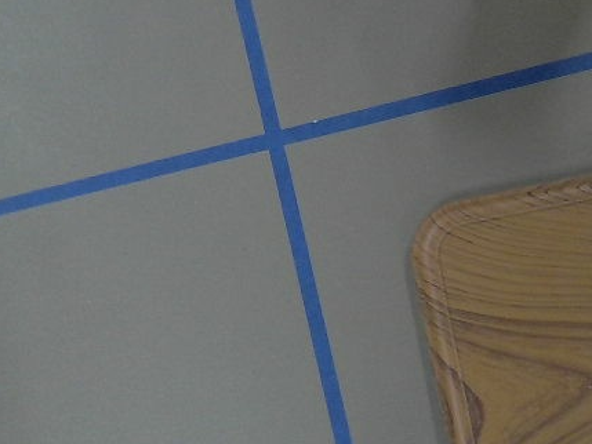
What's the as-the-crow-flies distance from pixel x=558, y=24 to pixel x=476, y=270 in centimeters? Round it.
16
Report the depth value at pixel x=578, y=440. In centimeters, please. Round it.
36
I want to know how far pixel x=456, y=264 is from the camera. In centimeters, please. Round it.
37
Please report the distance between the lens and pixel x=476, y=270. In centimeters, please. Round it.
37
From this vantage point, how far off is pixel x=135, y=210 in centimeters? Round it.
41
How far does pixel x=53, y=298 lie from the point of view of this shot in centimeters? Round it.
41
